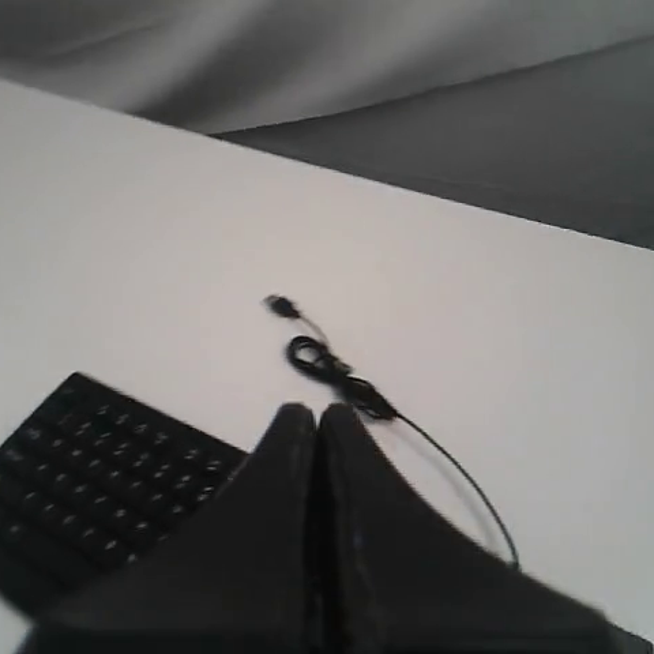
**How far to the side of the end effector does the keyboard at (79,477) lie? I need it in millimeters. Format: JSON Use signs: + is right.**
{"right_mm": -158}

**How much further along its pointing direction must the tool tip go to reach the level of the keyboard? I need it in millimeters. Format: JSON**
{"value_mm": 300}

